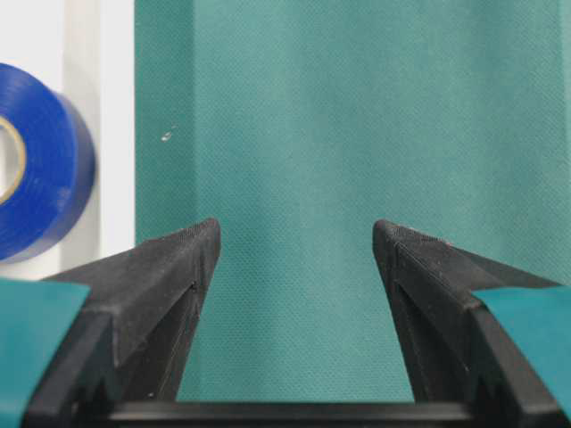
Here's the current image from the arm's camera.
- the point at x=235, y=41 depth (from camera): 0.23 meters
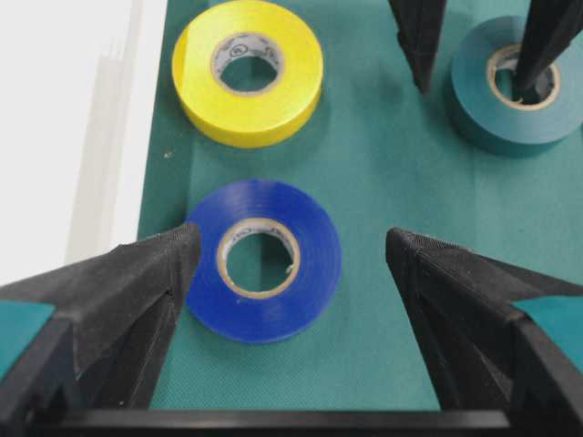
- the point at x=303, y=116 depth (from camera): 0.29 meters
